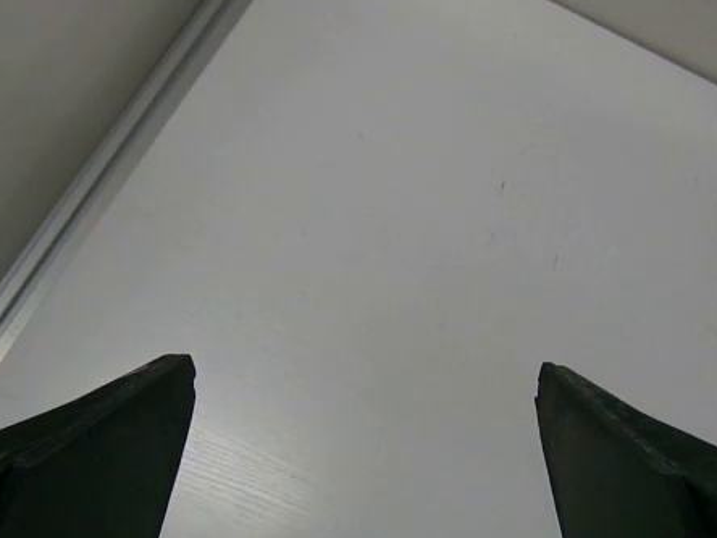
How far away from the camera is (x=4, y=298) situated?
491 mm

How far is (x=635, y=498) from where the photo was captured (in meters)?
0.09

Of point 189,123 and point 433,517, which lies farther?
point 189,123

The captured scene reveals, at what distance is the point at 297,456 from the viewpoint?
0.47 metres

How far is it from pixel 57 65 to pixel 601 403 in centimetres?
50.2

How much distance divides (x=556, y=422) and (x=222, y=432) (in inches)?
14.96

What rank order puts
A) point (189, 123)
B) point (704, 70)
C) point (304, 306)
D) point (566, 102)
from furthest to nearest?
point (704, 70), point (566, 102), point (189, 123), point (304, 306)

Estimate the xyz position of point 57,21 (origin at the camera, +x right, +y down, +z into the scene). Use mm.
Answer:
(-217, -178, 474)

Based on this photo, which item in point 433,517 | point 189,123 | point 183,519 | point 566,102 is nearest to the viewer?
point 183,519

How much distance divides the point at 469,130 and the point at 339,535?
1.283 ft

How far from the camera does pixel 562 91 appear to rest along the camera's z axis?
0.67 m

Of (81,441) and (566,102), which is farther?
(566,102)

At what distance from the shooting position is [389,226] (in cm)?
56.4

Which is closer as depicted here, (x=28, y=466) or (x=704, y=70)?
(x=28, y=466)

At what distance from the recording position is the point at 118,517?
0.11 m

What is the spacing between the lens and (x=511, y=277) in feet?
1.86

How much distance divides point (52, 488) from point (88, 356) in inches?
16.48

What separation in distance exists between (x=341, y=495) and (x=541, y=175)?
1.174 ft

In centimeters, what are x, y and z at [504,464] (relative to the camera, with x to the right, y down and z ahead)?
(11.7, 15.7, 49.7)

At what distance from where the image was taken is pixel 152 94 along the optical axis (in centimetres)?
59.1

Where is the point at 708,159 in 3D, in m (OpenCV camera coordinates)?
(0.378, -0.119, 0.671)

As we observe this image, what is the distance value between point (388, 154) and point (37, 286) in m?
0.32

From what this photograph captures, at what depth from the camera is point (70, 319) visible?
48.4cm
